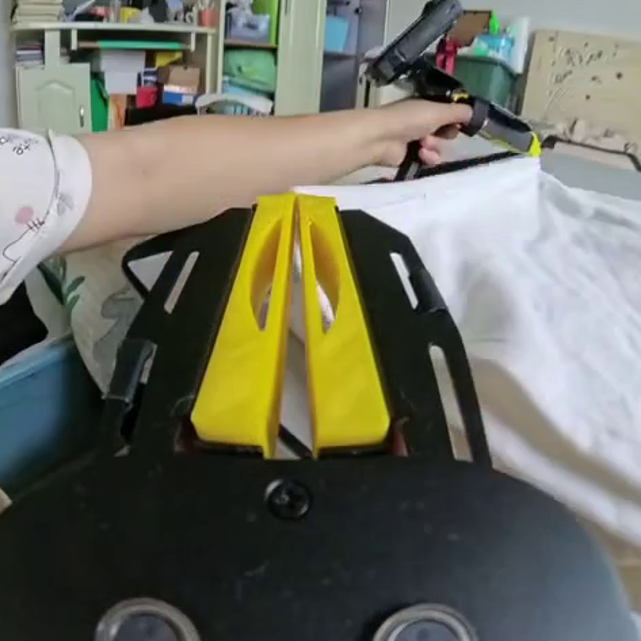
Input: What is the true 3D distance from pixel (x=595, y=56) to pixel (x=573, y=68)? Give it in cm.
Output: about 18 cm
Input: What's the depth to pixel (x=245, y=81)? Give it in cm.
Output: about 262 cm
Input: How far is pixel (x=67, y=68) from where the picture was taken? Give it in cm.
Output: about 174 cm
